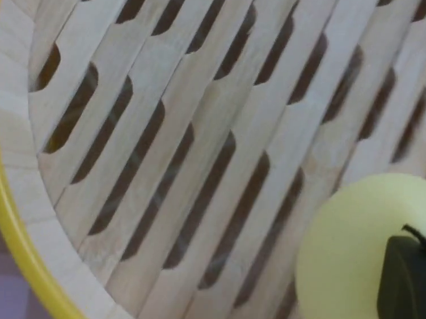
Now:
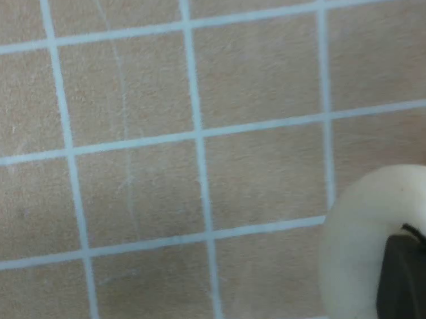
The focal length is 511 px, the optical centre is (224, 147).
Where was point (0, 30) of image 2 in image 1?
out of view
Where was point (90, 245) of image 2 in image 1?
out of view
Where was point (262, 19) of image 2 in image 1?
out of view
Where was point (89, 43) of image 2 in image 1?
out of view
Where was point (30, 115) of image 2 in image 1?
out of view
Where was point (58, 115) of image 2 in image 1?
out of view
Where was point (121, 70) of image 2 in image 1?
out of view
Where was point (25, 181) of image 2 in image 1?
out of view
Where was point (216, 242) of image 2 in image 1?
out of view
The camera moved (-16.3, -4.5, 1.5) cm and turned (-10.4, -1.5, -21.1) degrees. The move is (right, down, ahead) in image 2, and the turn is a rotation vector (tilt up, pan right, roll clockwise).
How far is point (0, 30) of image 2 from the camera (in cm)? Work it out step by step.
In image 1: out of view, so can't triangulate
Depth by eye ≈ 18.3 cm
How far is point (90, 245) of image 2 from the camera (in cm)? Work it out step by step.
In image 1: out of view, so can't triangulate
Depth by eye ≈ 19.7 cm
